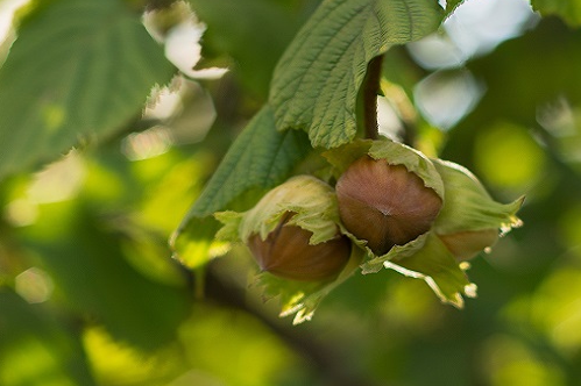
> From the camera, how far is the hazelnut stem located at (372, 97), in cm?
Around 26 centimeters.
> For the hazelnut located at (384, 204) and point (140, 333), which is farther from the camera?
Point (140, 333).
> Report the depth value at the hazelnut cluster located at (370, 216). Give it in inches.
Around 9 inches.
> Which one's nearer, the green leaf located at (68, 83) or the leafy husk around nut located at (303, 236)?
The leafy husk around nut.
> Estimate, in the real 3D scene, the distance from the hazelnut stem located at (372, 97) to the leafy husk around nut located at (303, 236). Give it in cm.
Around 3 centimeters.
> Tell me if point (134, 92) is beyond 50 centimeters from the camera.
No.
